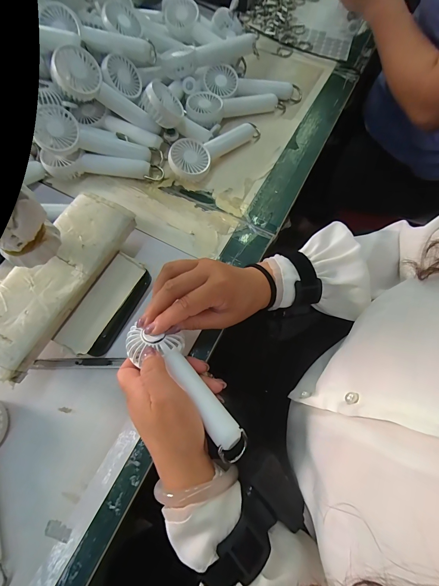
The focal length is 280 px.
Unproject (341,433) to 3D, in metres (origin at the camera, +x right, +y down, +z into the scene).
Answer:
(0.090, 0.104, 0.209)

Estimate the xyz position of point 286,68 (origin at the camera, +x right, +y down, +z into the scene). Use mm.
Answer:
(124, -411, 518)

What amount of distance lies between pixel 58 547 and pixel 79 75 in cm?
52.2

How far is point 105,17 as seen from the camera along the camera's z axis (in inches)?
15.70

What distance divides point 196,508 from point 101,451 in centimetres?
12.9

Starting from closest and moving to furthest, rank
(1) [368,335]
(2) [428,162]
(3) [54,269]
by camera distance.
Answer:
(1) [368,335]
(3) [54,269]
(2) [428,162]

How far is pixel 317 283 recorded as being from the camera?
32.7cm

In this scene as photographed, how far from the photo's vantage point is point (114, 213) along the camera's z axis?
0.329 m

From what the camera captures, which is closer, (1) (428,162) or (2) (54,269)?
(2) (54,269)

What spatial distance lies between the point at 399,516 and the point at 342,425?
0.201ft

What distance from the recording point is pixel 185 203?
1.315 ft

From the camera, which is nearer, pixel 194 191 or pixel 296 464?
pixel 296 464

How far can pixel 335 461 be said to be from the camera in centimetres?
19.9

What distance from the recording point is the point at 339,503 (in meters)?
0.177

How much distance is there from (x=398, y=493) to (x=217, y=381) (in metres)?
0.153

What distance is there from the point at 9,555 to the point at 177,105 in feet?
1.799

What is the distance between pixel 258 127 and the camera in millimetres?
453

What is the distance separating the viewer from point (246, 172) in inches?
16.63

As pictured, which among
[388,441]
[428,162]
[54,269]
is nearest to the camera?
[388,441]

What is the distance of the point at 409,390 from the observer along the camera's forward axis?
0.621ft

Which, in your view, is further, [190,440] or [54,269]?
[54,269]

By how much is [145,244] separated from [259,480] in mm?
295

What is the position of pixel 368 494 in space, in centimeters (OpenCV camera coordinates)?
(9.2, 12.4, 17.4)
